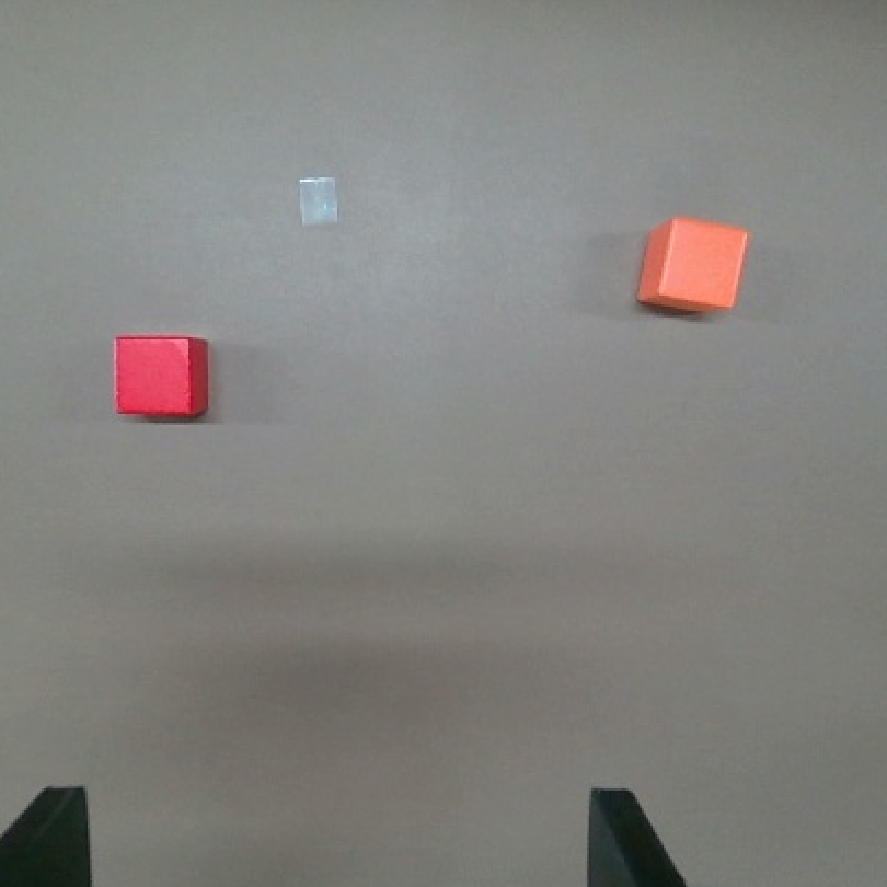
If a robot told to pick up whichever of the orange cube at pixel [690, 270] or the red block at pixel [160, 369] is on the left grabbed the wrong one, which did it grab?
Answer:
the orange cube
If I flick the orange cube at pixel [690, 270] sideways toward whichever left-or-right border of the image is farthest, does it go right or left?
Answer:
left
